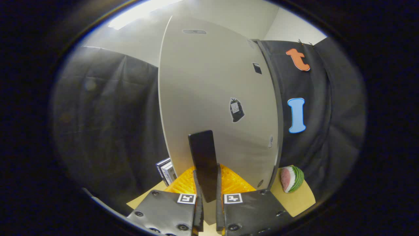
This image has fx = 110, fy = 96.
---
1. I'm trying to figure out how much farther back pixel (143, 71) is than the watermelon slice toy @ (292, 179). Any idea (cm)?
Roughly 34.0 cm
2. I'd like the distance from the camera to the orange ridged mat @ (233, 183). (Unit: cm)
Roughly 8.8 cm
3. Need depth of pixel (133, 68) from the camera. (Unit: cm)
Roughly 63.0 cm
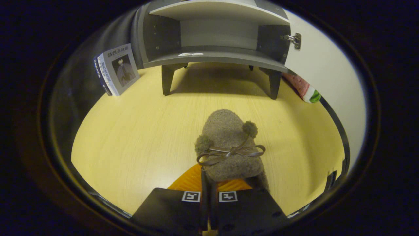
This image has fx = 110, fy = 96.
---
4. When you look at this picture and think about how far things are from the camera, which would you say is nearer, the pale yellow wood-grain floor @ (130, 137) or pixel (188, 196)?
Pixel (188, 196)
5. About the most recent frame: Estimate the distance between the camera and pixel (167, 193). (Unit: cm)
Roughly 6.2 cm
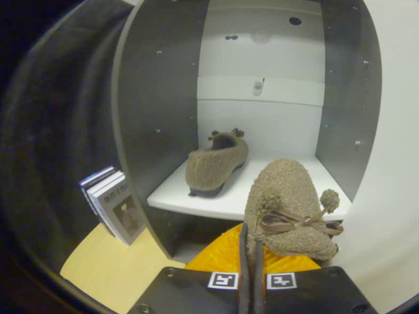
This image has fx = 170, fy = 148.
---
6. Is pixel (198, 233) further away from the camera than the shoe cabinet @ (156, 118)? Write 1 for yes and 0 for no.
1
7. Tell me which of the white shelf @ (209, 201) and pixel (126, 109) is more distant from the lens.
The white shelf @ (209, 201)
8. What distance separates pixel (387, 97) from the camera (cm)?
Roughly 11.1 cm
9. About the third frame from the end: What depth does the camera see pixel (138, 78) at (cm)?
Roughly 70.5 cm
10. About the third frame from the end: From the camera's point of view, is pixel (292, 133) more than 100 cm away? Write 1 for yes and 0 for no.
0
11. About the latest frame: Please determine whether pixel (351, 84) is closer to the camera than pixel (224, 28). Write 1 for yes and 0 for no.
1
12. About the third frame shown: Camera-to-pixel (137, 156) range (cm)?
Roughly 25.8 cm
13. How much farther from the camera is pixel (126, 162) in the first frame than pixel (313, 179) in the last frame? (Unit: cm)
27.7 cm
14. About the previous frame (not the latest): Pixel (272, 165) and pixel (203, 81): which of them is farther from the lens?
Pixel (203, 81)
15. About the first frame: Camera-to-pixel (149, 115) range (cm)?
Roughly 83.8 cm
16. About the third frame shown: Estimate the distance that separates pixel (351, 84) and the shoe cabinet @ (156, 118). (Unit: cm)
Roughly 36.2 cm
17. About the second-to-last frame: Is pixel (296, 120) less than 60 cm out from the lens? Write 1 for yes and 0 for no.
1
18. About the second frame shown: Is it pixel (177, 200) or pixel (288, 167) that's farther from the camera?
Pixel (288, 167)
